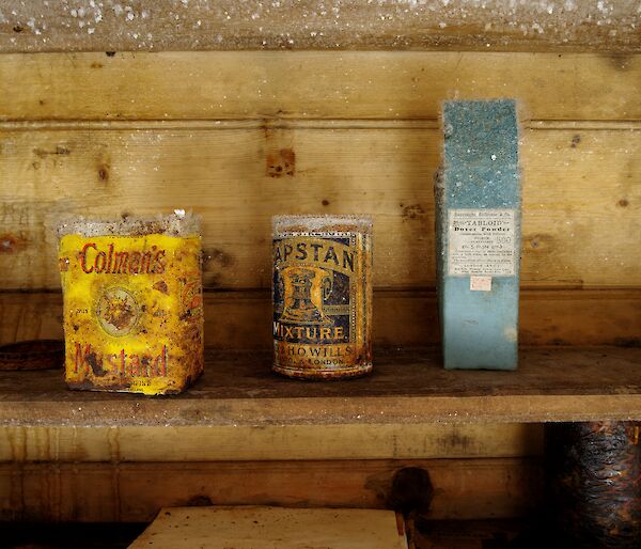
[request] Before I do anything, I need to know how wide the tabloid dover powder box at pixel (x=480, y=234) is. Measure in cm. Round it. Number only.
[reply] 6
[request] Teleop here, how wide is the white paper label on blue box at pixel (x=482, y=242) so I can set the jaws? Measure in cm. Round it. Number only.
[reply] 5
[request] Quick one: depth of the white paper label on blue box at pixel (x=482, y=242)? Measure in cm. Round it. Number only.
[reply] 65
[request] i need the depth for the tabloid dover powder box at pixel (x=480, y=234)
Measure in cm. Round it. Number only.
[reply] 65
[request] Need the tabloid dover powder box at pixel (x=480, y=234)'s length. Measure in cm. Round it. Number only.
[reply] 18
